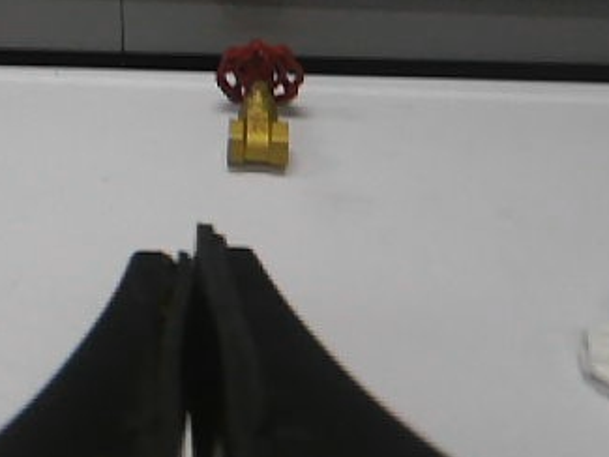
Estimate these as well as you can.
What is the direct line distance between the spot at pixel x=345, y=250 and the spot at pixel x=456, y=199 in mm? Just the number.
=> 76
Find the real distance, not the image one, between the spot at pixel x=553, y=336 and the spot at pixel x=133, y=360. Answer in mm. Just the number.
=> 370
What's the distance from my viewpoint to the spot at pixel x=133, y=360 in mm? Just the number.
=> 93
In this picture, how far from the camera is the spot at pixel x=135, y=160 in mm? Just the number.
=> 509
